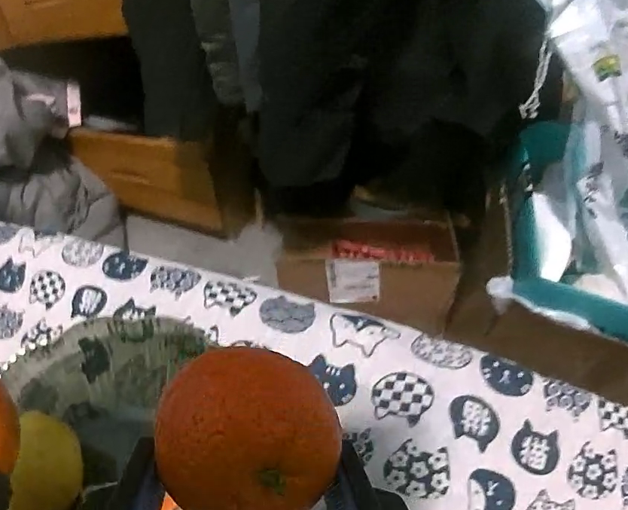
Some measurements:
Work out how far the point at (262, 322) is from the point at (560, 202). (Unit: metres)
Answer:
0.370
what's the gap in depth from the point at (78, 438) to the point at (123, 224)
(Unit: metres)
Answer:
0.642
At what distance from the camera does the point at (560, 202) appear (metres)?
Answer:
0.476
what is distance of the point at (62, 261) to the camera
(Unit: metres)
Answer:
0.372
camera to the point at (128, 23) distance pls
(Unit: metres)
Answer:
0.500
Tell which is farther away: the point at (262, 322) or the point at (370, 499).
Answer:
point at (262, 322)
